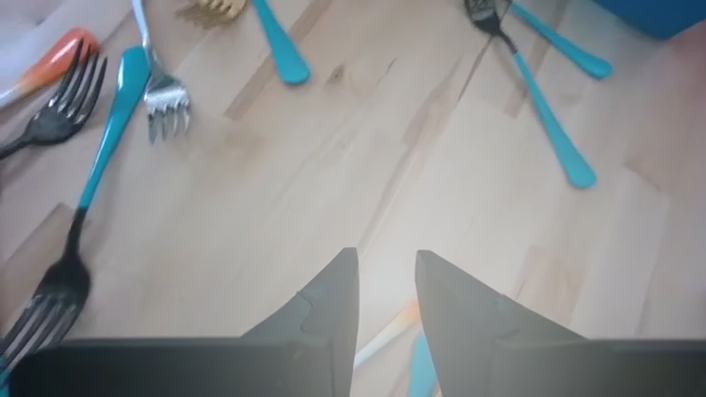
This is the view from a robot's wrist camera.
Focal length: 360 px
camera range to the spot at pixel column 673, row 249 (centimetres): 25.3
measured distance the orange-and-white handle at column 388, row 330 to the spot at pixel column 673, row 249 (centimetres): 21.6
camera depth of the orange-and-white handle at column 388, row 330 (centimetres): 21.2
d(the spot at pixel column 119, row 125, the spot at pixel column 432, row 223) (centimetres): 20.6
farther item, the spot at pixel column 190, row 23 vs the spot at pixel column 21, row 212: spot at pixel column 190, row 23
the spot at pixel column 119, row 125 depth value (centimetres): 21.9
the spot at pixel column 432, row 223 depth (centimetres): 23.3
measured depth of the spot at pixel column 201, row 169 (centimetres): 22.1
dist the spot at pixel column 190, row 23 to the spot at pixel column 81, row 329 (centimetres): 20.3
